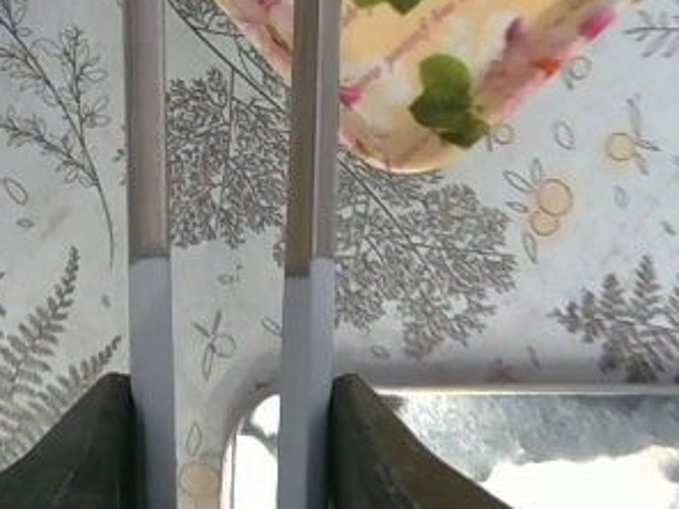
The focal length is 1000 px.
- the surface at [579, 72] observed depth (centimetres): 29.2
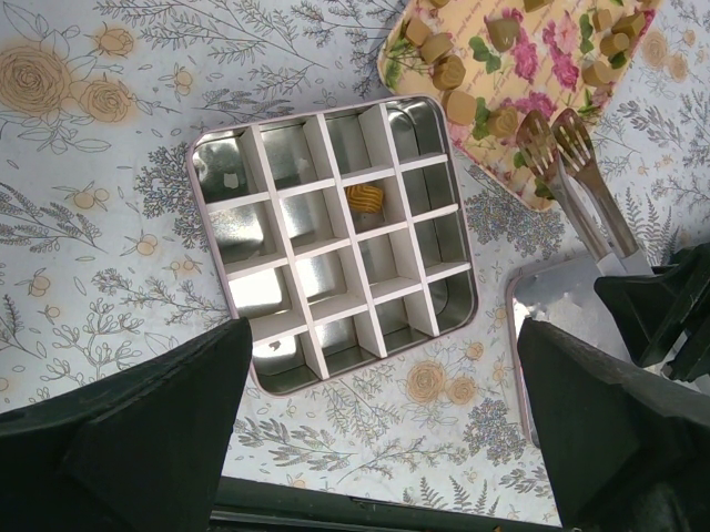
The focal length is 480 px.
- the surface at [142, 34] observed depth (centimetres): 33.0
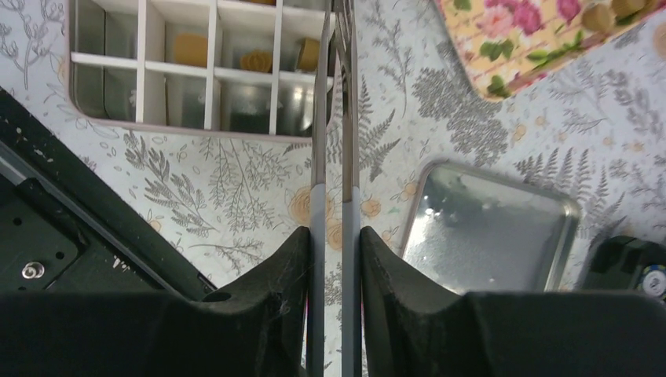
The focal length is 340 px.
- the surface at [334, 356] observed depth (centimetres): 33.8
